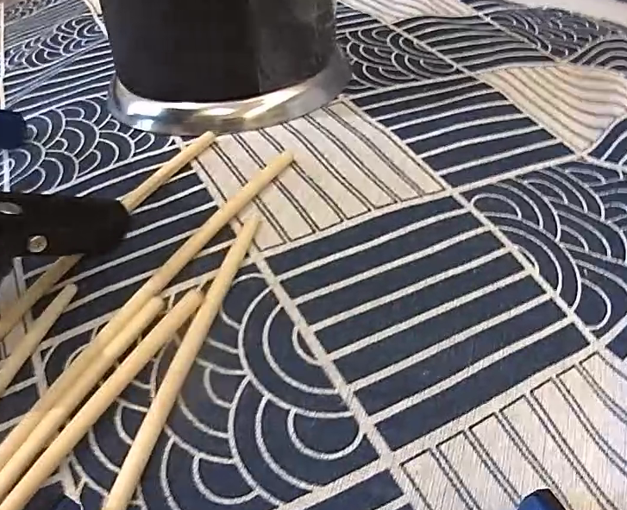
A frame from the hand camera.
1. Is the surface at (548, 90) less than 180mm away from where the picture was taken?
Nope.
2. How far does the camera sit from the surface at (589, 305) in millimetres?
149mm.
3. Estimate the true distance between the surface at (414, 457) and the patterned tablecloth at (552, 311). Answer in millimetres.
65mm.
4. Distance between the surface at (51, 494) and the surface at (290, 192) please
Answer in millimetres.
123mm.
